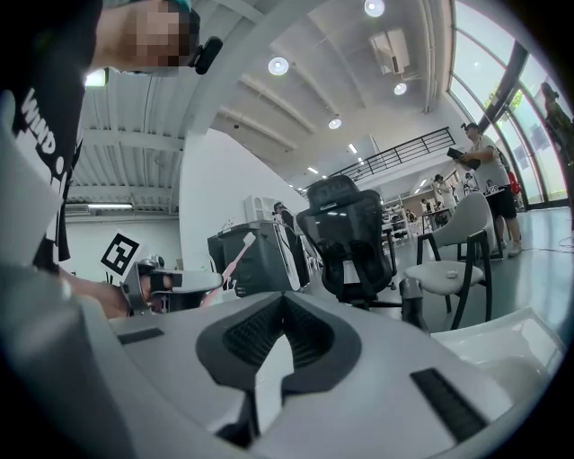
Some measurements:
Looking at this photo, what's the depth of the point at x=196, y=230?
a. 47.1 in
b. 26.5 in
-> a
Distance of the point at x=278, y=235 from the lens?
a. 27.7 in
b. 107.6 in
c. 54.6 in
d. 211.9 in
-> c
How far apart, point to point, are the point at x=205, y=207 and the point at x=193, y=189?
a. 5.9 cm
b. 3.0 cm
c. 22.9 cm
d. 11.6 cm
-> c
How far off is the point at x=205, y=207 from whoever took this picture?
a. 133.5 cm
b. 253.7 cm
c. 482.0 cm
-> a
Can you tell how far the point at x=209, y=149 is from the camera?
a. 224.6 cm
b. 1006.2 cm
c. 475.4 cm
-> a
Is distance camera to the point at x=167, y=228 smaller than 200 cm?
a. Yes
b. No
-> b
